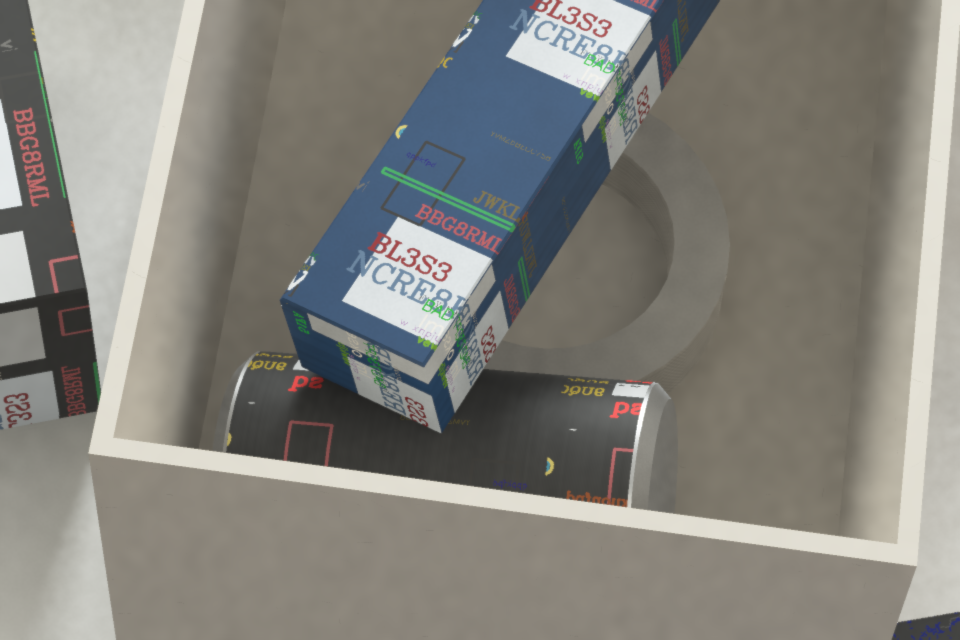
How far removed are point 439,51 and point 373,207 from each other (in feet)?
0.55

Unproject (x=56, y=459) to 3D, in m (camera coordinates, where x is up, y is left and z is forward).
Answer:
(-0.041, 0.125, 1.008)

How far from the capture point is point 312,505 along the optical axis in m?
0.83

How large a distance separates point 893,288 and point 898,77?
0.339ft

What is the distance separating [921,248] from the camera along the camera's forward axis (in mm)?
856

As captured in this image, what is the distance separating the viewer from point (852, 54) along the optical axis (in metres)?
1.08

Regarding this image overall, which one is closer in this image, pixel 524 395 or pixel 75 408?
pixel 524 395

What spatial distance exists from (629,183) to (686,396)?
0.232ft

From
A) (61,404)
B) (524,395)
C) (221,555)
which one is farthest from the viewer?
(61,404)

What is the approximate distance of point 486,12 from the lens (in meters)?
0.95

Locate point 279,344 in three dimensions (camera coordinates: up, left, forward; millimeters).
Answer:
(-7, 60, 1026)

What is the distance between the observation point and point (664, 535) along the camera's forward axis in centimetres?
81.7

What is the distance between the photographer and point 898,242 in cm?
92.7

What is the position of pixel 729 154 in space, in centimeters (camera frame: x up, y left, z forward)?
(5.2, -7.8, 106.4)

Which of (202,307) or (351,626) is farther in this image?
(202,307)

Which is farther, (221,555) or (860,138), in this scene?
(860,138)

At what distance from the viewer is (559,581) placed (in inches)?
33.36

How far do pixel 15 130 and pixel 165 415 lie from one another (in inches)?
4.32

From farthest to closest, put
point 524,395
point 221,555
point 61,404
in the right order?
point 61,404 > point 524,395 > point 221,555

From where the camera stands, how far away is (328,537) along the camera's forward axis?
2.766 ft

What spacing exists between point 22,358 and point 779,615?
9.87 inches

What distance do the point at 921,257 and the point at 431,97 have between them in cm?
15.6

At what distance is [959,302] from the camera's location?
104.4 cm
